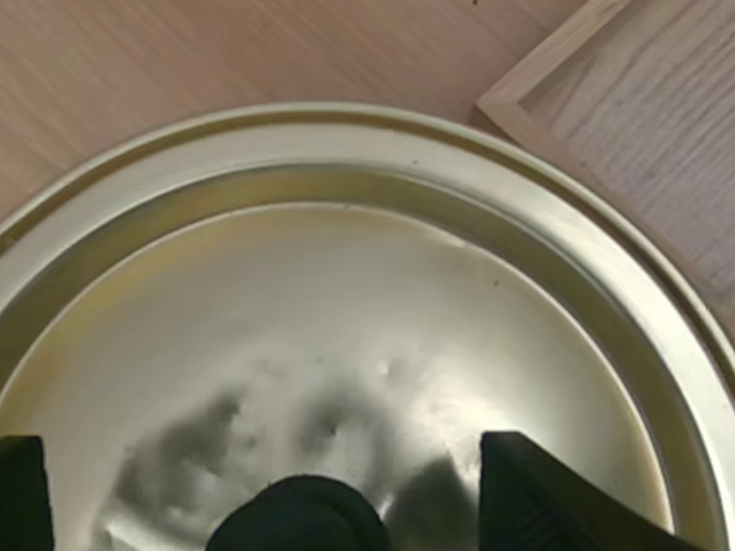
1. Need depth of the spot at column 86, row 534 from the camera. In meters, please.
Approximately 0.135 m.
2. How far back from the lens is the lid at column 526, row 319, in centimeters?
I'd say 14.5 cm.
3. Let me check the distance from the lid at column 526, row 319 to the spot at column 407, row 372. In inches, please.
Just about 1.0 in.
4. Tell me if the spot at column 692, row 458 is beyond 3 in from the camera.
Yes
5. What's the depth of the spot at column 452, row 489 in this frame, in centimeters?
About 13.3 cm from the camera.
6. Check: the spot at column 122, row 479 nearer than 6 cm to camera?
No
